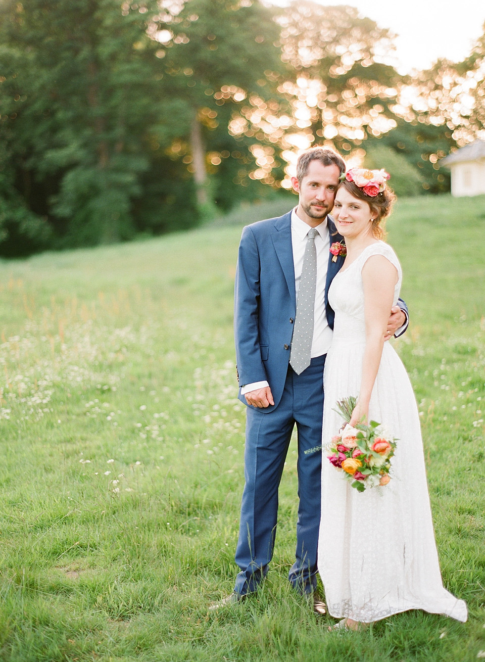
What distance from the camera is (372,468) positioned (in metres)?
2.74

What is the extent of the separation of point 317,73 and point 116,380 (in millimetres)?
42363

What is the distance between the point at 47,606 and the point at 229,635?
1.06m

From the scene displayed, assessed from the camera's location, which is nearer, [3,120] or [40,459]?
[40,459]

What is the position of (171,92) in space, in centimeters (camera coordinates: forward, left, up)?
(3472, 449, 1497)

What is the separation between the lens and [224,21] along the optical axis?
32312 millimetres

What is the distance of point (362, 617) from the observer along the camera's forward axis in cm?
300

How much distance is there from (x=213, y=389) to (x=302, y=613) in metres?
4.31

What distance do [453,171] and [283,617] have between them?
127 feet

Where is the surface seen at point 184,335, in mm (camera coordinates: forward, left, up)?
(9703, 1016, -84)

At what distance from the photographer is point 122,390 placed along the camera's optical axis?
710 centimetres

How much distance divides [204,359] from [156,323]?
7.05 ft

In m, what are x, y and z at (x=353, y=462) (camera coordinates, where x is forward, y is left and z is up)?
(2.71, -0.55, -0.65)

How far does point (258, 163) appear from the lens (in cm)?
3991

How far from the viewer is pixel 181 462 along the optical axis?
17.1ft

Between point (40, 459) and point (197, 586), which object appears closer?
point (197, 586)

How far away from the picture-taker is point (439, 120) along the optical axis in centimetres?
4388

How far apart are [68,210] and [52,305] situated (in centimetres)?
2481

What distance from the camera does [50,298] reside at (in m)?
12.0

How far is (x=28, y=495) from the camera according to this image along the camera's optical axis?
4.49 meters

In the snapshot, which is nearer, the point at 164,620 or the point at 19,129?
the point at 164,620

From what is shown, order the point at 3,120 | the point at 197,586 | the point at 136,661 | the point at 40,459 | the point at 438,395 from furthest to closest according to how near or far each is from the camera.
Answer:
the point at 3,120, the point at 438,395, the point at 40,459, the point at 197,586, the point at 136,661

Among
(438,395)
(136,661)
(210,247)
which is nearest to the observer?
(136,661)
